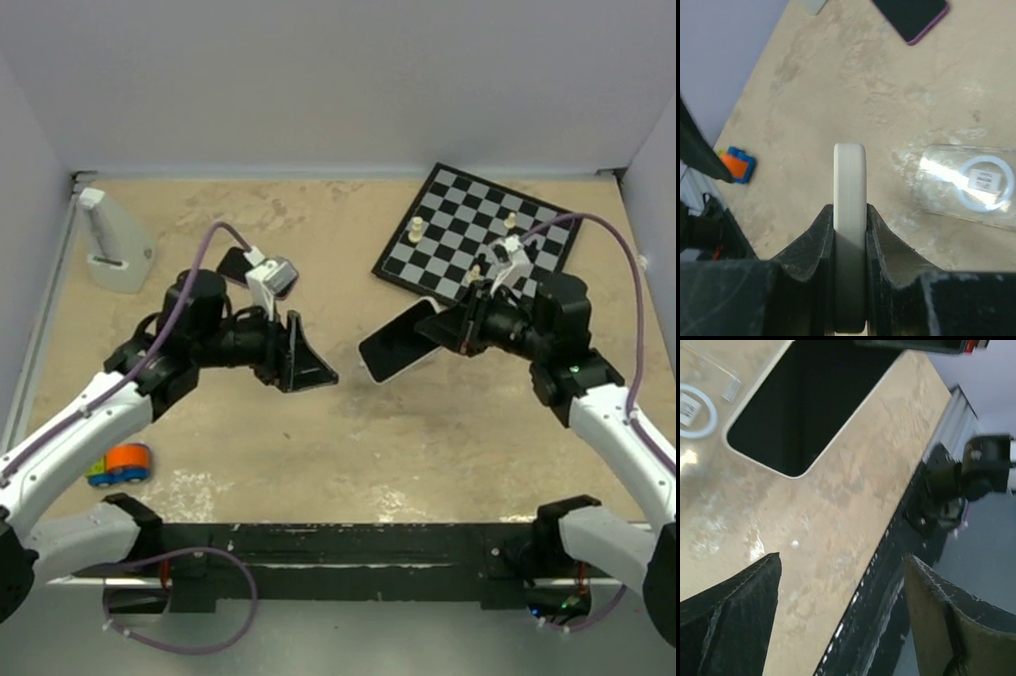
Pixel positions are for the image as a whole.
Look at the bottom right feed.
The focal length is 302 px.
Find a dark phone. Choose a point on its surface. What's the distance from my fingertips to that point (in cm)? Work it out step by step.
Where the fingertips would meet: at (842, 560), depth: about 14.8 cm
Dark phone: at (816, 403), depth: about 20.4 cm
Ahead = object depth - fingertip depth = 20.4 - 14.8 = 5.6 cm
Right of the fingertips: about -2.1 cm
Down from the fingertips: about -9.7 cm
Distance = sqrt(ahead^2 + right^2 + down^2) = sqrt(5.6^2 + (-2.1)^2 + (-9.7)^2) = 11.4 cm
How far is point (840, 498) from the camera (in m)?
0.416
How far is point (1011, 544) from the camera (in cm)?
72.5
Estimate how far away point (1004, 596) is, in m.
0.656
